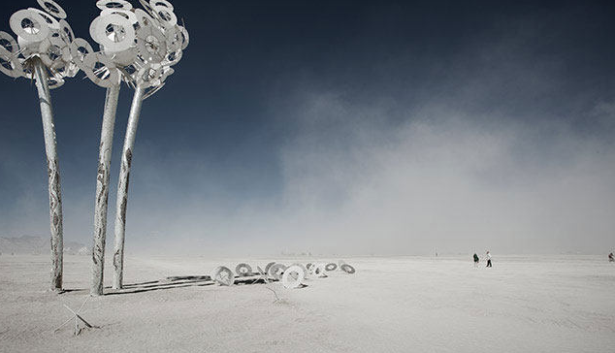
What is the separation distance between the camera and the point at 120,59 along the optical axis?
13.5m

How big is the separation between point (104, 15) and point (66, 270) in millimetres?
24820

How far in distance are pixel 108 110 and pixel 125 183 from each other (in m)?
3.90

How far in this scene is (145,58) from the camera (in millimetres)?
14086

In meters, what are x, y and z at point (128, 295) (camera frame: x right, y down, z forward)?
(-7.94, 5.26, 13.33)

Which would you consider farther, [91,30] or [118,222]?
[118,222]

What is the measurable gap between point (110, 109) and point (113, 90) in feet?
2.98

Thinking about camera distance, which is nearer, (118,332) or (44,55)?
(118,332)

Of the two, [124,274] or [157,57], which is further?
[124,274]

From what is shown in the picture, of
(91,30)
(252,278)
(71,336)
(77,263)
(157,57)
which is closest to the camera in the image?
(71,336)

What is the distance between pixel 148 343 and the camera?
6.72 meters

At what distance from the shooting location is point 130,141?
1552 centimetres

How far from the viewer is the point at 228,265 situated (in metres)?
41.2

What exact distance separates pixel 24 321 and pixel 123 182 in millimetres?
8019

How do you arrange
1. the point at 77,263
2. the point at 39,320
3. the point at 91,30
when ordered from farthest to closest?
the point at 77,263 → the point at 91,30 → the point at 39,320

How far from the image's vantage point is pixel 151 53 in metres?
15.1

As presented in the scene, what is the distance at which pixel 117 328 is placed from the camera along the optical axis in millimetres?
7867

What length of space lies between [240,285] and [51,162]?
11324mm

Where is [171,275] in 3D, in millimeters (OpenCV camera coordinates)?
(-11036, 8022, 24309)

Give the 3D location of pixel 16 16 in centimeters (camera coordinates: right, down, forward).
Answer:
(-1251, -687, 1257)

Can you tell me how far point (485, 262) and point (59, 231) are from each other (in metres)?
54.6

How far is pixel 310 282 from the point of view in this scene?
63.6 feet

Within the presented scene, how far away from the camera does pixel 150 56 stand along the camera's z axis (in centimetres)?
1450
